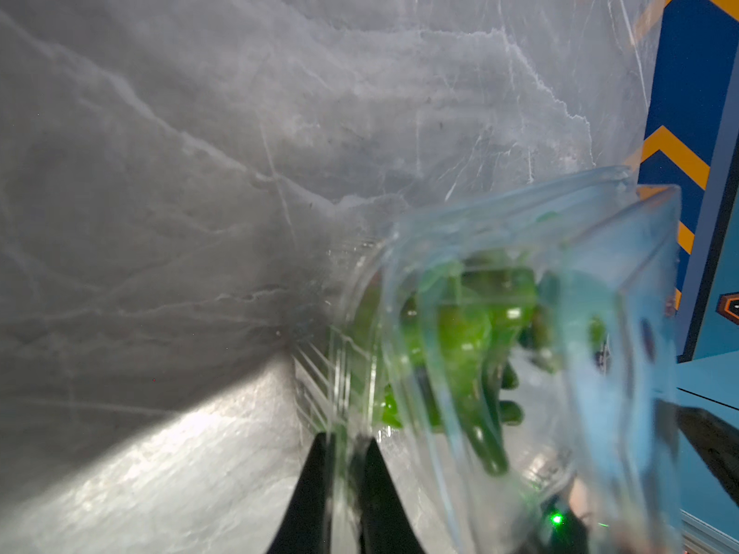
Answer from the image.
- In this picture, how far from the camera is the surface at <395, 106> (cm)?
- 12.4 centimetres
- Estimate the distance that separates the surface at <302, 95> and the surface at <395, 106>. (in cm)
- 4.2 centimetres
- The surface at <715, 364> or the surface at <302, 95>, farther from camera?
- the surface at <715, 364>
- in the picture how much farther away the surface at <315, 228> is than the surface at <252, 74>
(in cm)
- 2.4 centimetres
- What's the range from the camera to the surface at <509, 109> (cm)?
- 17.8 centimetres
- Next, the distance between the surface at <315, 228> and the surface at <715, 364>. (in cm)
- 68.0 centimetres
- Depth estimate for the surface at <249, 487>, please. (in cm)
- 11.3 centimetres
